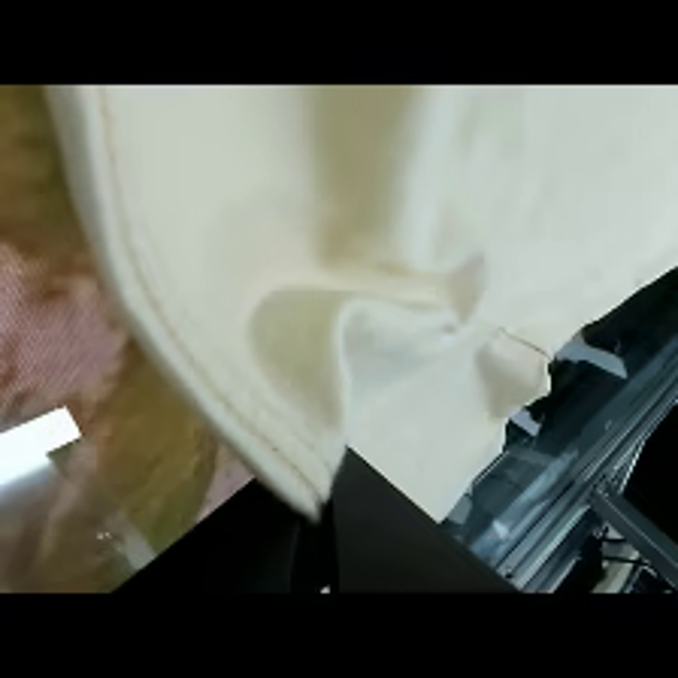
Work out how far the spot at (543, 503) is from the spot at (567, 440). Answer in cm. Roughly 5.7 cm
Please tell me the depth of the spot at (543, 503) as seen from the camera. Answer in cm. Roughly 58.7 cm
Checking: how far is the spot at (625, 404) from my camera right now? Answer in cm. Roughly 65.8 cm
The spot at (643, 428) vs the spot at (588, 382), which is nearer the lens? The spot at (588, 382)
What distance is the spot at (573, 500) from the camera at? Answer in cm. Roughly 63.9 cm
